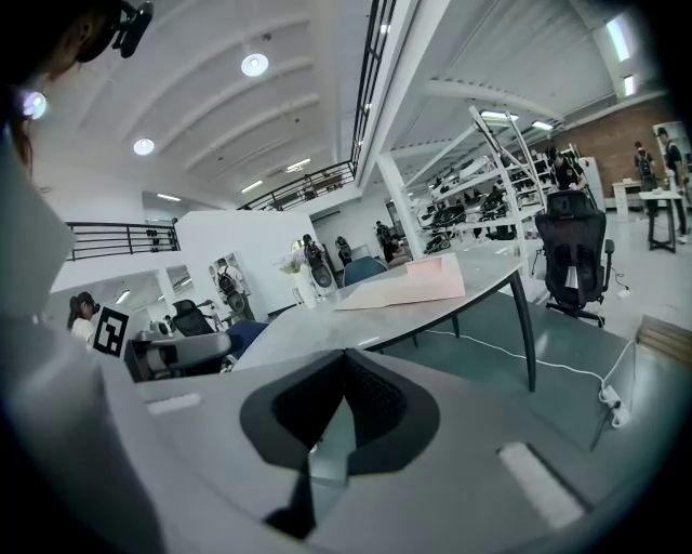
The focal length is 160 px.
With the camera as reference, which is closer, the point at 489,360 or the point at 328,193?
the point at 489,360

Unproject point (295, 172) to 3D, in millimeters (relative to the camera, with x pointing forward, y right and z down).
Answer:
(7319, -2585, -4916)

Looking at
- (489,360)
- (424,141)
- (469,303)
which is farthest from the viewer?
(424,141)

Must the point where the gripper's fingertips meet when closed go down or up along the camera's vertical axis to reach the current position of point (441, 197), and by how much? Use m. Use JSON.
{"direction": "up", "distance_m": 0.969}

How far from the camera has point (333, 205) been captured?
5.041 meters

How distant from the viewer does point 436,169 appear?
6.608ft

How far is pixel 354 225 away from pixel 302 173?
4265 millimetres

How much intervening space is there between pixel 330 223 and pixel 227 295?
413.3 centimetres

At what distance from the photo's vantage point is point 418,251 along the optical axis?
2.913m

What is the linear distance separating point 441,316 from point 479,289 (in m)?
0.154

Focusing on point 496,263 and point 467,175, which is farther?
point 467,175

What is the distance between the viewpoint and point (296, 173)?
732.5 centimetres

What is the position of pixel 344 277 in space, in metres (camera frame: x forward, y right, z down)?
(1.569, -0.027, 0.070)

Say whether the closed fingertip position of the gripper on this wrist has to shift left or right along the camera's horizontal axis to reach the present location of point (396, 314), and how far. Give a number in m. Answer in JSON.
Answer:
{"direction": "right", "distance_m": 0.162}

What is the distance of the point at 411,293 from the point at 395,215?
6.202 meters

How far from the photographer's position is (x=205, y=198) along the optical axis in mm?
5384

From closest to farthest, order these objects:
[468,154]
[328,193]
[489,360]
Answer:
[489,360], [468,154], [328,193]

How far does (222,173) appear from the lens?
5.455 metres

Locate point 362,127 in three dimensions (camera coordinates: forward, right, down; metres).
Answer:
(3.165, 0.373, -3.425)

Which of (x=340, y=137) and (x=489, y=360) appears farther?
(x=340, y=137)

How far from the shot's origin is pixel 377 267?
158.4 centimetres

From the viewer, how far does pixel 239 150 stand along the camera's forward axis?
4.845 meters

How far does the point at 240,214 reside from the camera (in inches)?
141.32

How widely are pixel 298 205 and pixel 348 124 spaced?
11.159 ft

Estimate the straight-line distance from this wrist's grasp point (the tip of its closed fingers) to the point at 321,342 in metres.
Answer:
0.439

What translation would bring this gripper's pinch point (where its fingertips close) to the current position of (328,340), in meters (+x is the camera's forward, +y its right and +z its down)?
(0.393, -0.054, 0.172)

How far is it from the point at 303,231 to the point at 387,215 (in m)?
3.715
